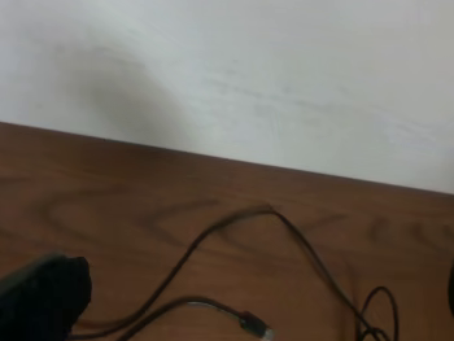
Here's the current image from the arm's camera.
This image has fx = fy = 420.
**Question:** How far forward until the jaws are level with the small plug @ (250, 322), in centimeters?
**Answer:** 26.1 cm

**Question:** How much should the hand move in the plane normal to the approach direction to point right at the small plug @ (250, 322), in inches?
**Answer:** 1.0 in left, then 13.3 in down

